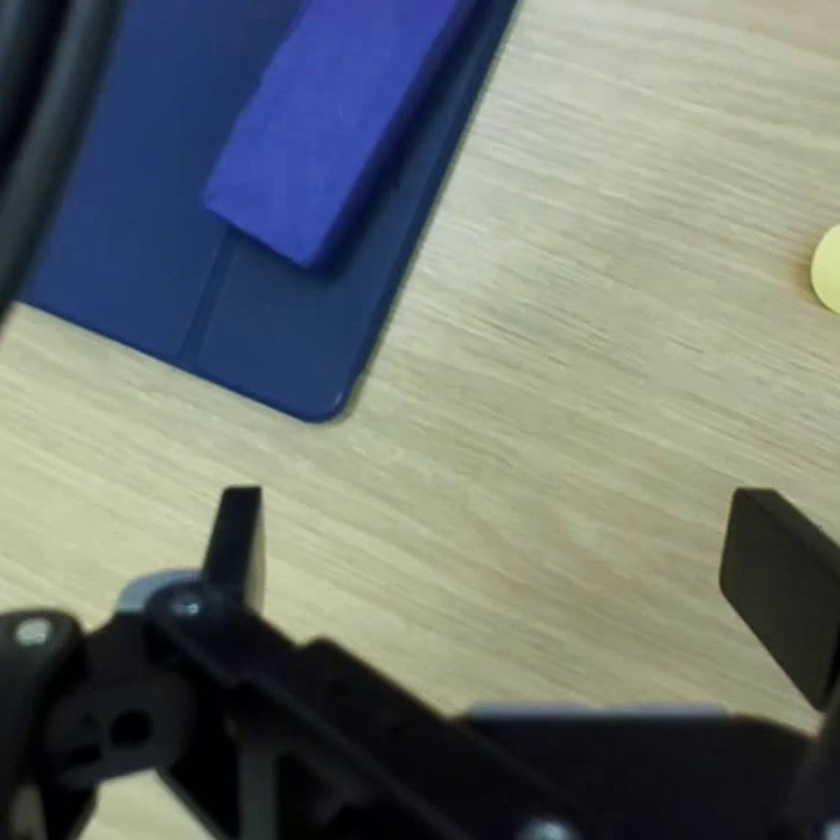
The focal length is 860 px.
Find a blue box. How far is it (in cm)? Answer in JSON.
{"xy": [337, 128], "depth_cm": 29.2}
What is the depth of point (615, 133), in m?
0.321
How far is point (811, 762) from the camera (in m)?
0.078
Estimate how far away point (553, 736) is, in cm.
9.2
